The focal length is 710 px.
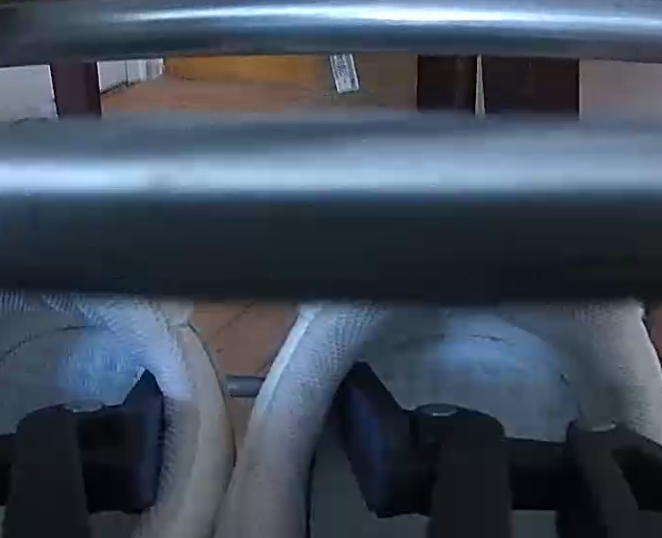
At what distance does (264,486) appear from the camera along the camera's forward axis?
0.11 meters

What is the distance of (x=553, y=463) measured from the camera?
0.289ft

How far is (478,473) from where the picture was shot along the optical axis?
0.08 m

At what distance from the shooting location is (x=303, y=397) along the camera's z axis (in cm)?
11.1

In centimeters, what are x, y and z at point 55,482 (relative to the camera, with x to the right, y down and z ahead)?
(-3.0, 2.4, 7.2)

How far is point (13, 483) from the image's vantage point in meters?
0.07

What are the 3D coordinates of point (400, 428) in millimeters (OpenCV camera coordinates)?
(10, 22, 97)

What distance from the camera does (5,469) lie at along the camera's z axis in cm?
7.9

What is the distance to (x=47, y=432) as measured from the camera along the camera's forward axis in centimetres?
8.4

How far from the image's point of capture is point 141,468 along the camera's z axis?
0.294 feet

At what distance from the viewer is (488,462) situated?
3.28 inches
